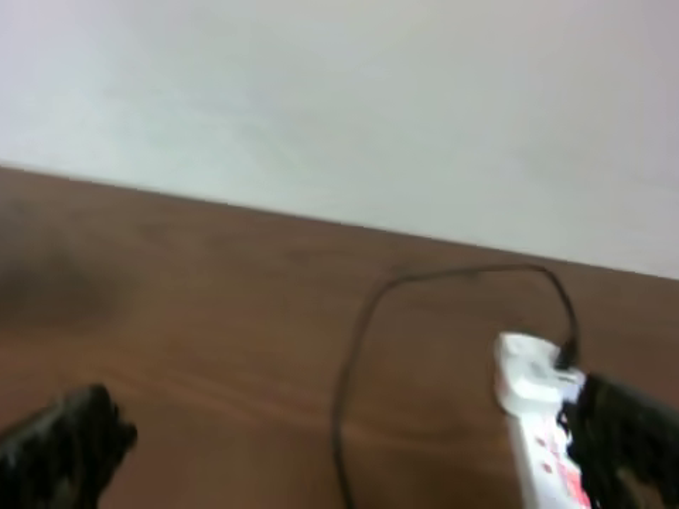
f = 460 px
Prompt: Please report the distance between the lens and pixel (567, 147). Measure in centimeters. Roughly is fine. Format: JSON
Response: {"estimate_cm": 57}

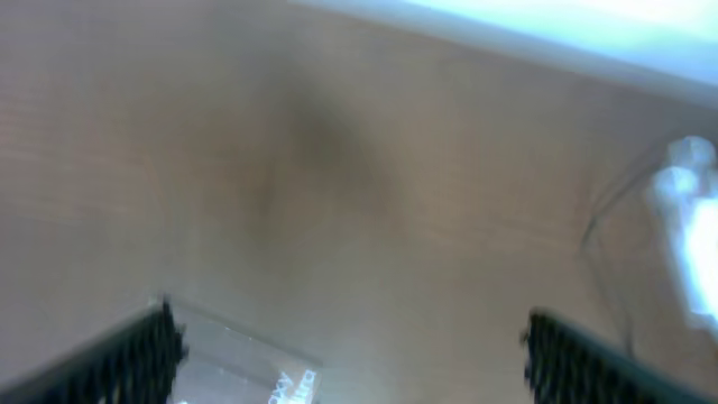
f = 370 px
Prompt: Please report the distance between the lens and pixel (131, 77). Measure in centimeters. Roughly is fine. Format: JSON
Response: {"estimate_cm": 33}

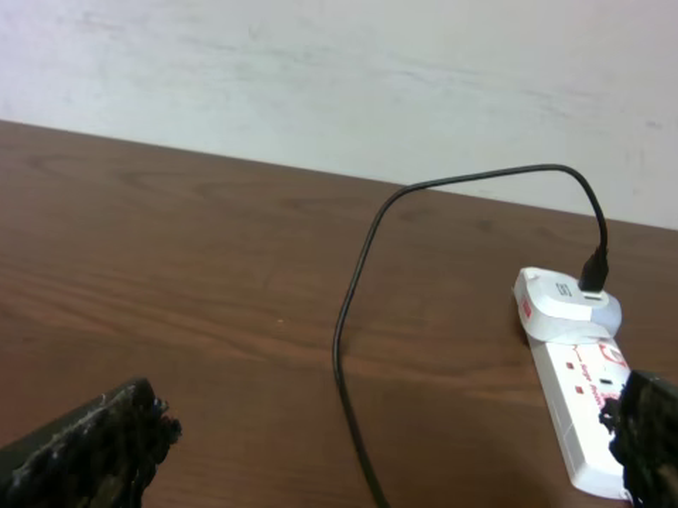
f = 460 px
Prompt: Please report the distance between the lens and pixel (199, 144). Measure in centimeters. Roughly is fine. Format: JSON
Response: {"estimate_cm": 64}

